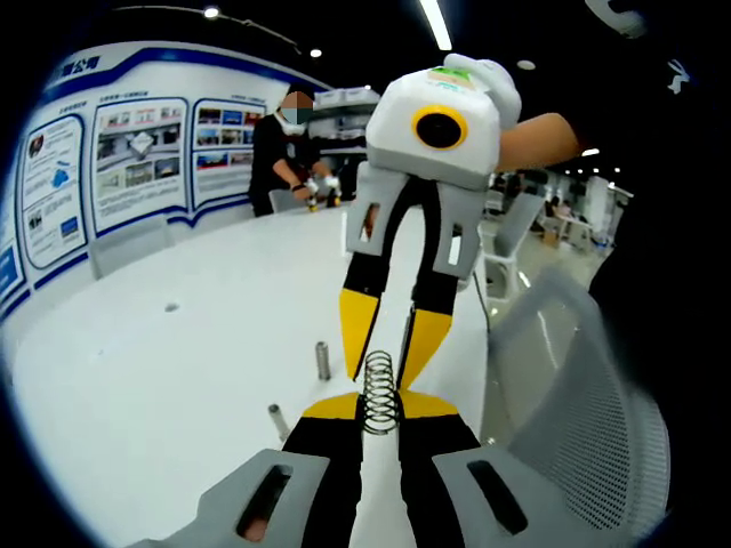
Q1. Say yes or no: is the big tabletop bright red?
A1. No, it's white

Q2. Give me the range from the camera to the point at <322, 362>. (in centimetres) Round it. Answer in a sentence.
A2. The point at <322, 362> appears at a camera distance of 27 cm.

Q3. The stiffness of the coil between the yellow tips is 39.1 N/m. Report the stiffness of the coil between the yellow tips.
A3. The coil's stiffness is 39.1 N/m.

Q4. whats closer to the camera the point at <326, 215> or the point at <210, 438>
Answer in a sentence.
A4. Looking at the point at <326, 215> and the point at <210, 438>, what sits nearer the lens is the point at <210, 438>.

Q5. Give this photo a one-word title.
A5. Spring

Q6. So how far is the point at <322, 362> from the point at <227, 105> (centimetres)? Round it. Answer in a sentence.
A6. Measured point to point, the point at <322, 362> and the point at <227, 105> are 265 cm apart.

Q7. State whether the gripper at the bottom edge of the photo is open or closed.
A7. Closed on a coil

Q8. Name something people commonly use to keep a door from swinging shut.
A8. A doorstop

